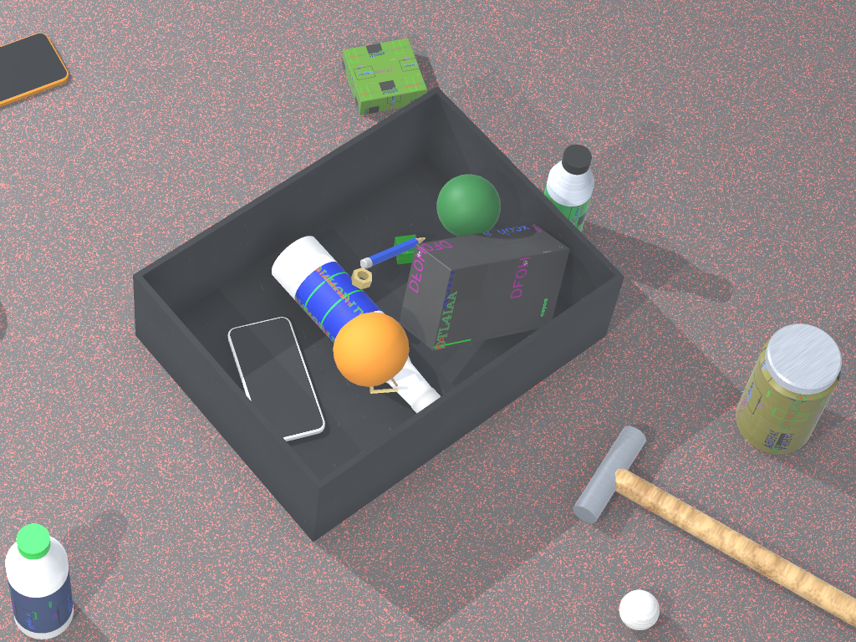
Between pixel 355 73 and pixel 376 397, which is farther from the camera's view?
pixel 355 73

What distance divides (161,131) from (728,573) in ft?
2.590

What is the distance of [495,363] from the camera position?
7.182 ft

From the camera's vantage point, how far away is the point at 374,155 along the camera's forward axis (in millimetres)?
2362

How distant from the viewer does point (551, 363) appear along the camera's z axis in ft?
7.547

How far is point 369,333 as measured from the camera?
7.116ft

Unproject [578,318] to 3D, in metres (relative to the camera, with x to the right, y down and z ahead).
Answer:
(0.154, -0.002, 2.254)

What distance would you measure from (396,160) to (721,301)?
0.387 metres

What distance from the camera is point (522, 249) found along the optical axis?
2263mm

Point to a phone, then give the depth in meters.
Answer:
(277,377), 2.283 meters

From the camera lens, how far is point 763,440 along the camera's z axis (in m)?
2.279

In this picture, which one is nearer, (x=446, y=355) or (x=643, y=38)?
(x=446, y=355)

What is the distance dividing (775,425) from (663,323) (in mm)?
192

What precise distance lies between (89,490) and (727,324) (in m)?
0.706

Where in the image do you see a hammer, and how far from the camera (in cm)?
(700, 526), 222.5 cm

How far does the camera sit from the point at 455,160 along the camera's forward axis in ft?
7.888

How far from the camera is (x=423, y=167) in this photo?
2446mm

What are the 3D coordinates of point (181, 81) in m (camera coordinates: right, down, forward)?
(-0.278, -0.270, 2.480)
